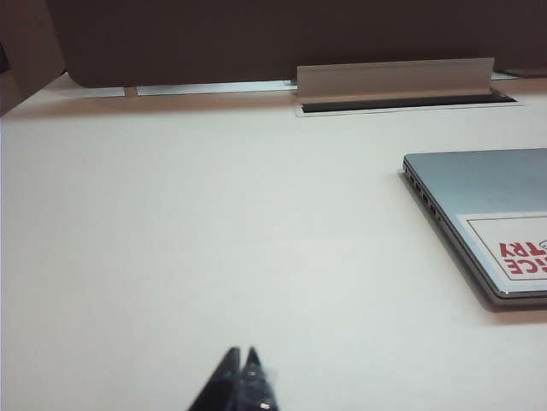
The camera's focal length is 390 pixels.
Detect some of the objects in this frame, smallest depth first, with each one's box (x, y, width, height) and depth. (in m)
1. silver laptop: [403, 149, 144, 161], 0.365 m
2. dark brown divider panel: [49, 0, 498, 86], 0.709 m

